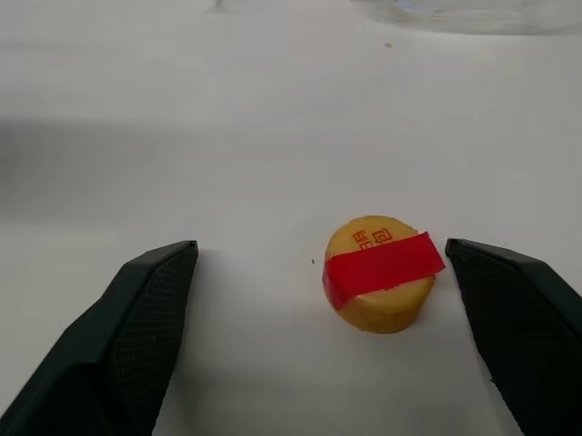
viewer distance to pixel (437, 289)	0.103 metres
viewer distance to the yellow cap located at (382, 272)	0.089 metres
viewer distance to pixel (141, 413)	0.067 metres
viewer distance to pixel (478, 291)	0.083 metres
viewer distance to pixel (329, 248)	0.095 metres
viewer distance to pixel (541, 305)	0.066 metres
